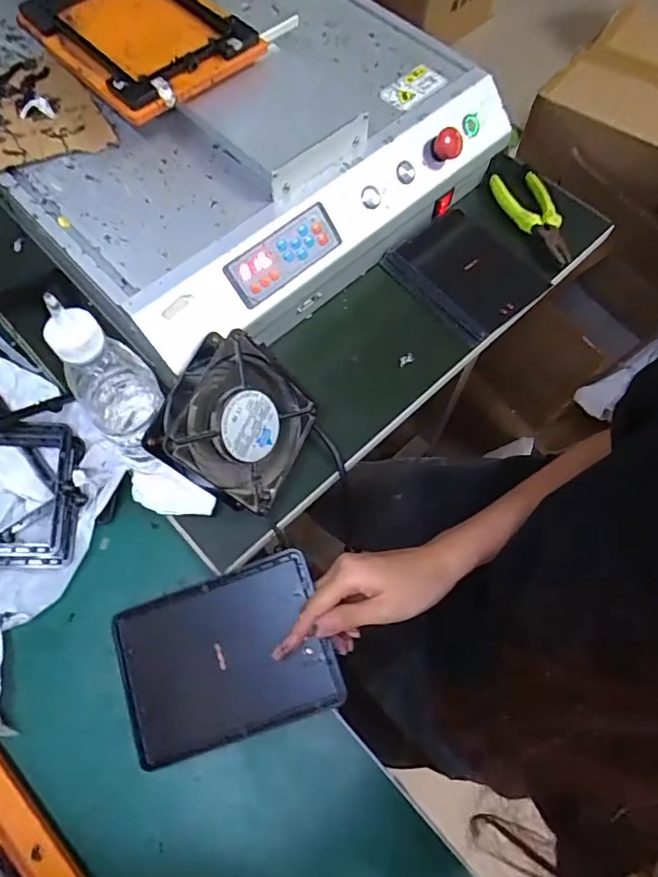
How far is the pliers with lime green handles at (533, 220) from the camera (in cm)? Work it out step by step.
Opposite edges: (493, 174), (565, 266)
Actual span ≈ 13.6 cm
Apparent span = √((565 − 493)² + (266 − 174)²) = 117 px
Focal length ≈ 520 px
Distance from the camera = focal length × actual span ÷ apparent span = 520 × 13.6 ÷ 117 = 60.4 cm
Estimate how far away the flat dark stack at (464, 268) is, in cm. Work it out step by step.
Opposite edges: (417, 234), (516, 316)
Actual span ≈ 14.2 cm
Apparent span = √((516 − 417)² + (316 − 234)²) = 129 px
Distance from the camera = focal length × actual span ÷ apparent span = 520 × 14.2 ÷ 129 = 57.2 cm
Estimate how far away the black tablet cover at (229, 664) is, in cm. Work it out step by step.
Opposite edges: (130, 718), (333, 648)
Actual span ≈ 16.7 cm
Apparent span = √((333 − 130)² + (718 − 648)²) = 215 px
Distance from the camera = focal length × actual span ÷ apparent span = 520 × 16.7 ÷ 215 = 40.4 cm
